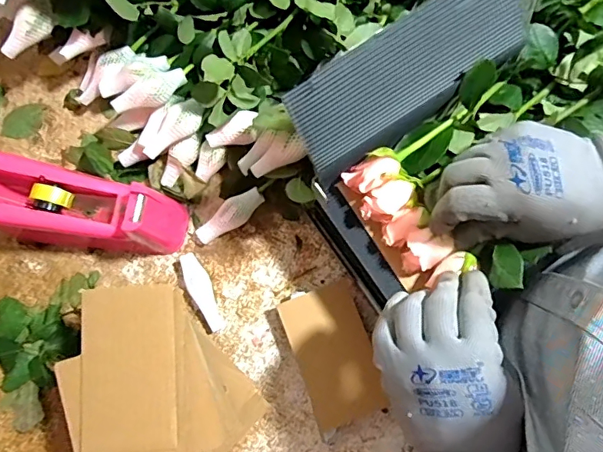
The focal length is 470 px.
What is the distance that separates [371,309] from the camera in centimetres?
53.0

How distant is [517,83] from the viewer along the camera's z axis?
43.1cm

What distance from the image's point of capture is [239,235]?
1.792 feet

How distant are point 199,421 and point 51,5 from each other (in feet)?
1.38

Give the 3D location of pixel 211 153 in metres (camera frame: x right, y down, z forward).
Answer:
(-0.100, -0.081, 0.529)

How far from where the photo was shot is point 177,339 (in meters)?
0.42

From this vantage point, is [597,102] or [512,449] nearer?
[512,449]

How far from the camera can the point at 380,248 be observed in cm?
42.0

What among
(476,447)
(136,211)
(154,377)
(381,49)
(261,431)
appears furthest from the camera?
(261,431)

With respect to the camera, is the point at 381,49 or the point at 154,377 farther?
the point at 154,377

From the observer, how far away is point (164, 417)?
1.313 feet

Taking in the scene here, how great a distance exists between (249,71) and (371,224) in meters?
0.20

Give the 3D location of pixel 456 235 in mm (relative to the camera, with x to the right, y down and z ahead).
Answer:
(125, 8, 382)

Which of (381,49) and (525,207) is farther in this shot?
(381,49)

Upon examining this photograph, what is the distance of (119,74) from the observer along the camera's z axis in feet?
1.71

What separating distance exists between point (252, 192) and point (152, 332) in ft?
0.60

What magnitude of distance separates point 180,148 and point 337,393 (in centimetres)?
31.7

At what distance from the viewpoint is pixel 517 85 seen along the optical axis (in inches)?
17.02

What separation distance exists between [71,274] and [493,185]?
452mm

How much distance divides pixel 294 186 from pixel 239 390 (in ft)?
0.68

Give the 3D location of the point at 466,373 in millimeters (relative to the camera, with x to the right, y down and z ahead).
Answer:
(103, 92, 296)

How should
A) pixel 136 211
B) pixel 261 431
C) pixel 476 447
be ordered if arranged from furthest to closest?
pixel 261 431
pixel 136 211
pixel 476 447

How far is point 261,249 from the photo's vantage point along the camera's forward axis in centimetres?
54.5
